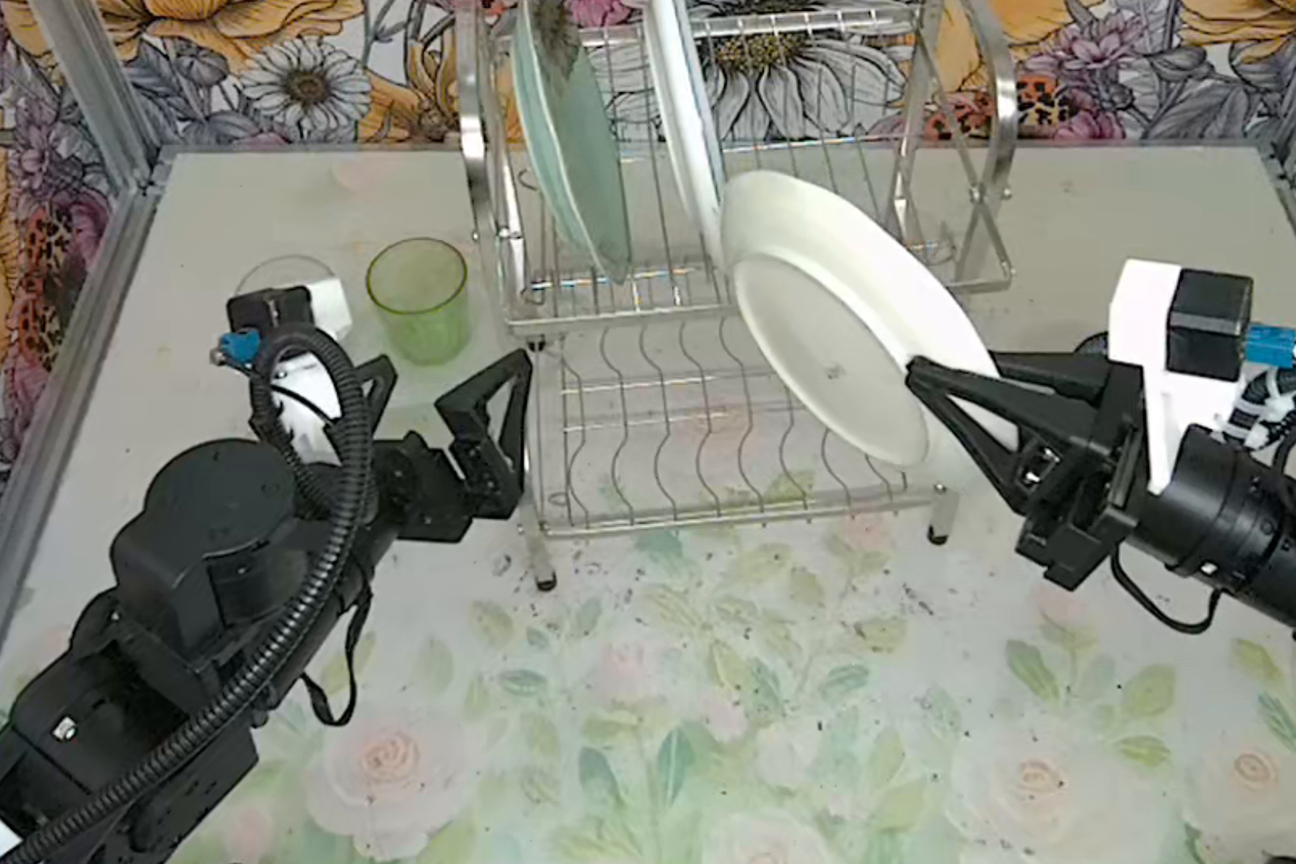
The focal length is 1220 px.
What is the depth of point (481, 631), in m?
0.92
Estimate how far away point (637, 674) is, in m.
0.90
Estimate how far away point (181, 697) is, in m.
0.52
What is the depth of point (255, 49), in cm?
118.8
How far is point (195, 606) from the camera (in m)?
0.47
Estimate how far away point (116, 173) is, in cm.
125.3
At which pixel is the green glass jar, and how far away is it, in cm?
(419, 286), 105.6 cm
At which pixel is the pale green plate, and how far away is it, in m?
(566, 124), 0.846 m
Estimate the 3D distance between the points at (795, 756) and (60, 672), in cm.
52.7
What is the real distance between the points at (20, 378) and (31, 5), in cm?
33.0
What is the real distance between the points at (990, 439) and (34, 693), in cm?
40.9
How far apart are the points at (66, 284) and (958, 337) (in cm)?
93.9
